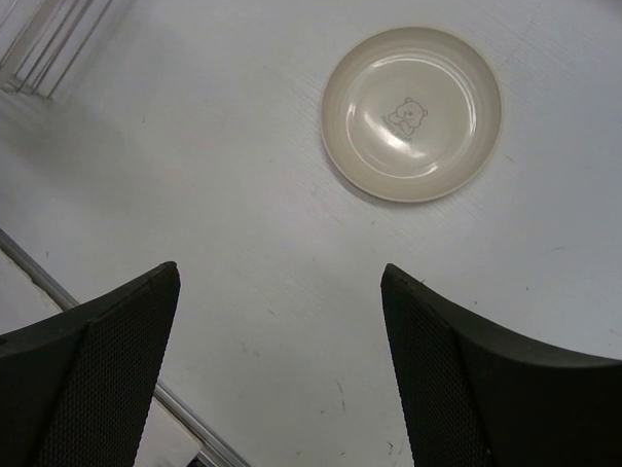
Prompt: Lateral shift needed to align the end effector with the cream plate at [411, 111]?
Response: 0.138 meters right.

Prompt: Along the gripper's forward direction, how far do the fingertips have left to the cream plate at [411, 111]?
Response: Approximately 0.316 meters.

